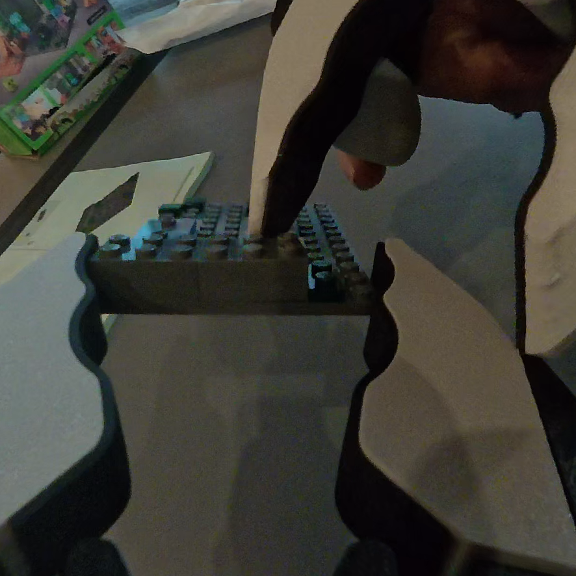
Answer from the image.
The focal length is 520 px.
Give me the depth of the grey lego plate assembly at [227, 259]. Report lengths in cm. 11.3
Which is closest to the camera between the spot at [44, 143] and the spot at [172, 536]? spot at [172, 536]
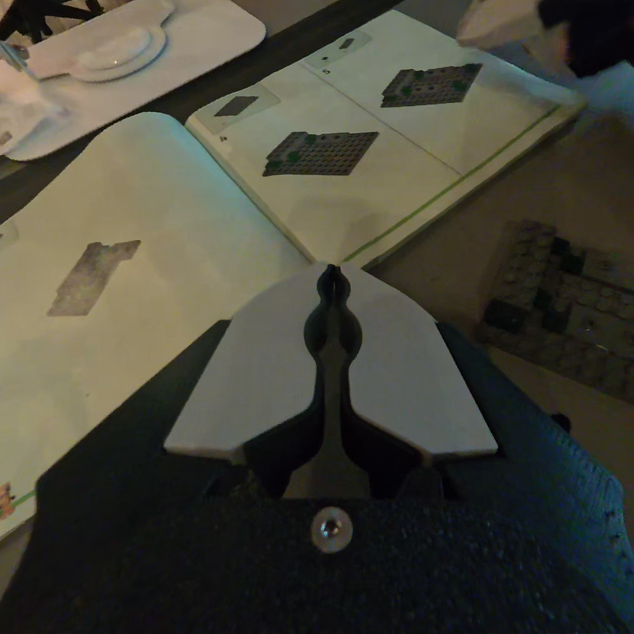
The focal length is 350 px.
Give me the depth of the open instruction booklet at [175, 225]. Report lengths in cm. 18.4
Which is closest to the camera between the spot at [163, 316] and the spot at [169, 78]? spot at [163, 316]
